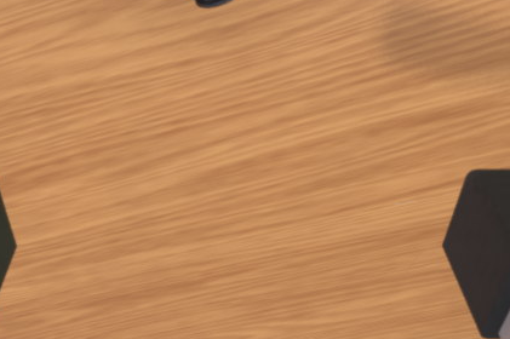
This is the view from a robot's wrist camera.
[request] Tell me how much farther the gripper must advance to line up with the surface at x=12, y=10. Report lengths in millimetres. Leave out the unit.
[reply] 133
[request] Are the gripper fingertips closer than 310mm to the surface at x=74, y=113? True or false?
[reply] True.
[request] Right or left: which way to slide the gripper toward the surface at x=12, y=10?
[reply] left
[request] How far forward, along the gripper's axis, is the surface at x=127, y=333 from the tips of the jaws? Report lengths in millimetres. Leave out the unit.
[reply] 135
